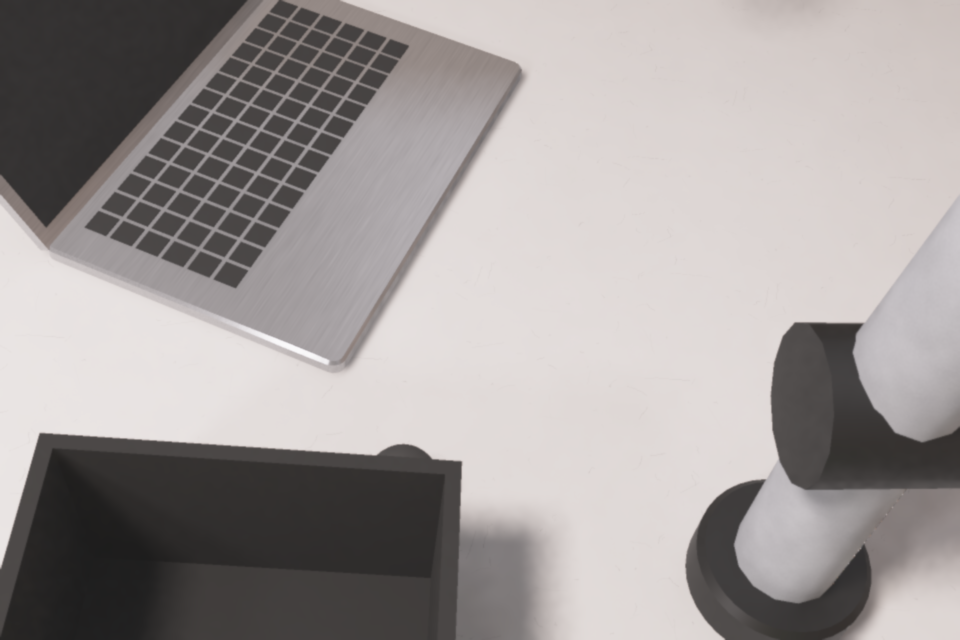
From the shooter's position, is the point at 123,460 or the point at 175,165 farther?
the point at 175,165

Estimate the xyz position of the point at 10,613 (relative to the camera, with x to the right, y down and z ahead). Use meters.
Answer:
(-0.202, 0.126, 0.513)

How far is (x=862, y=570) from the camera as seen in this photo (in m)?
0.653

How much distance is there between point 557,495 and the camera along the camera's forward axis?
2.306 ft

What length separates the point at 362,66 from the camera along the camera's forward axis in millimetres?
890

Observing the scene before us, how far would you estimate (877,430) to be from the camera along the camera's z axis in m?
0.496

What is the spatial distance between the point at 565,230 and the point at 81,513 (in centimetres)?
37.9

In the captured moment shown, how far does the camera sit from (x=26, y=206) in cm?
75.0

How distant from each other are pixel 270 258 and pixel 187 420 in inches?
4.91

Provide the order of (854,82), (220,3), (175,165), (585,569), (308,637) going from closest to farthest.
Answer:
(308,637) → (585,569) → (175,165) → (220,3) → (854,82)

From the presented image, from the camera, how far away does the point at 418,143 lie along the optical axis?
0.849 m

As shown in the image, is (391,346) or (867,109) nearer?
(391,346)

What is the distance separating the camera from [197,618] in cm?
63.5

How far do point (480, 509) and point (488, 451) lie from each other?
3.9 centimetres

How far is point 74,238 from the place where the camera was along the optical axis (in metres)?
0.769

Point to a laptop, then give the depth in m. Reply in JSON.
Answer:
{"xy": [239, 153], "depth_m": 0.827}

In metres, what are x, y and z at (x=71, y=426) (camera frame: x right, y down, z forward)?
(-0.240, 0.063, 0.701)

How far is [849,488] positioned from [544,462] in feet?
0.752
